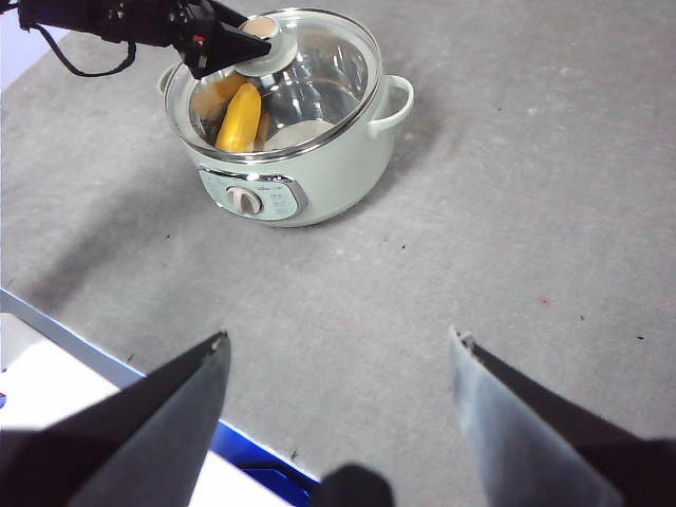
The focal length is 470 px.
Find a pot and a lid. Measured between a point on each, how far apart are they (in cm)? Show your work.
Pot: at (322, 152), depth: about 46.6 cm
Lid: at (315, 81), depth: about 59.0 cm
Gap in the image plane: about 11.4 cm
Depth gap = 59.0 - 46.6 = 12.4 cm
Distance = sqrt(gap in the image plane^2 + depth gap^2) = sqrt(11.4^2 + 12.4^2) = 16.8 cm
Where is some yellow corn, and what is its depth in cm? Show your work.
Pixel: (236, 137)
Edges: (225, 114), (257, 122)
Apparent size = sqrt((257 - 225)^2 + (122 - 114)^2) = 33 px
Real size: about 3.9 cm
Distance from the camera = focal length * real size / apparent size = 470 * 3.9 / 33 = 55.5 cm
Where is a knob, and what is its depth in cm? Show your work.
Pixel: (245, 201)
Edges: (230, 200), (260, 200)
Apparent size = 260 - 230 = 30 px
Real size: about 3.2 cm
Distance from the camera = focal length * real size / apparent size = 470 * 3.2 / 30 = 50.1 cm
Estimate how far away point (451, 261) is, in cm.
52.5
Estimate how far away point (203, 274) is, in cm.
56.4
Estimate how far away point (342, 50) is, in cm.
54.3
